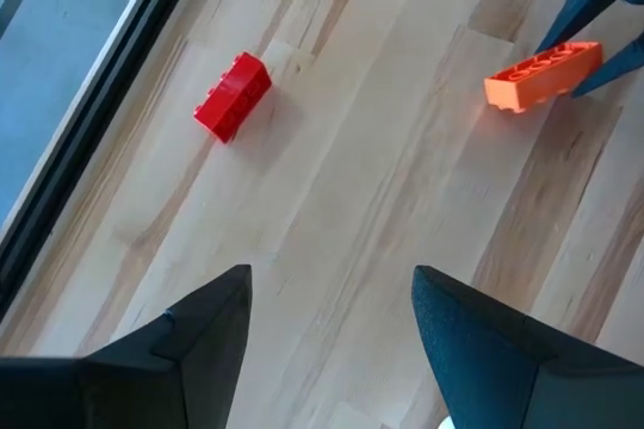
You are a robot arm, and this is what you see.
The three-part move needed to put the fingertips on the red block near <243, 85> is 55mm left, 51mm up and 204mm forward.
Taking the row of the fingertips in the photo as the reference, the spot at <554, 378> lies below it.
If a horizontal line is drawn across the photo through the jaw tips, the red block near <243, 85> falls above it.
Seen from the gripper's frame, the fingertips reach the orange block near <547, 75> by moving 149mm right, 58mm up and 170mm forward.
